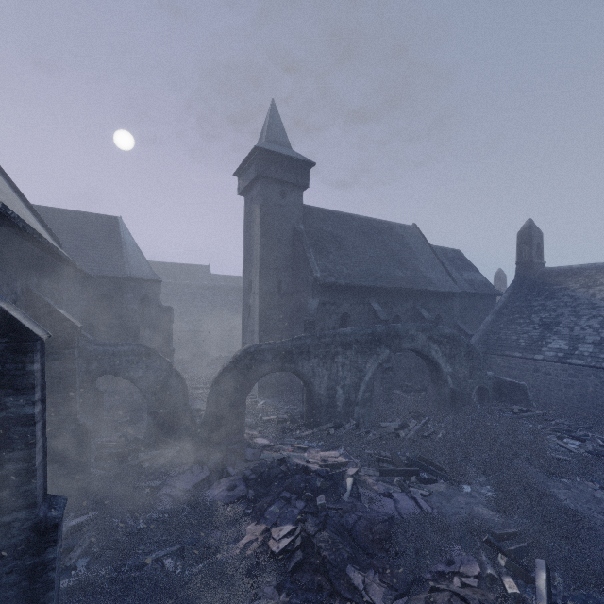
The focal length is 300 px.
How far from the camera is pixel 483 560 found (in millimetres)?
6301

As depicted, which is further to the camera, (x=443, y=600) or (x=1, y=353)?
(x=443, y=600)

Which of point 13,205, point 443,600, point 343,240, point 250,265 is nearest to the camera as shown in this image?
point 443,600

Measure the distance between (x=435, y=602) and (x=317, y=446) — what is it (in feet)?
23.5

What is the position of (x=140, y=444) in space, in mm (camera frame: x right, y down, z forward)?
(-5958, 5263, 11117)

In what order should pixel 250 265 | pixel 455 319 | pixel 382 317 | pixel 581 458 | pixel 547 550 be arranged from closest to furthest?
pixel 547 550 → pixel 581 458 → pixel 382 317 → pixel 250 265 → pixel 455 319

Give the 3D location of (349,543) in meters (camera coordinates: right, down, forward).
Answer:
(1.01, 5.13, 6.43)

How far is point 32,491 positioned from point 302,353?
9271 mm

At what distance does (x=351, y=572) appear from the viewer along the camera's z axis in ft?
18.7

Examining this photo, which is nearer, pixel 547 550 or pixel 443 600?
pixel 443 600

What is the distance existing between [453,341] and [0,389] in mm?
17557

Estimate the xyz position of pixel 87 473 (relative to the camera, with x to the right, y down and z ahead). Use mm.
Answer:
(-5993, 4781, 8430)

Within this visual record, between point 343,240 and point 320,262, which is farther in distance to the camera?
point 343,240

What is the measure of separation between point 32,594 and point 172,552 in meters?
2.56

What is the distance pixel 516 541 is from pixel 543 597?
171 centimetres

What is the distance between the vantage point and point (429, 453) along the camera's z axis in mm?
10992

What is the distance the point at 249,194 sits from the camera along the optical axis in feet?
67.9

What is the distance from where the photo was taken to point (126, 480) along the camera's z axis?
8.66 meters

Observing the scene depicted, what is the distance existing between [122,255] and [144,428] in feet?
43.9

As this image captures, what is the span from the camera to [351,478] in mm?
8992

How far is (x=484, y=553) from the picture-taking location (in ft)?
21.3

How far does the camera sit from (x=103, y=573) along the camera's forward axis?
19.8ft

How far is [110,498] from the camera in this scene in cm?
820
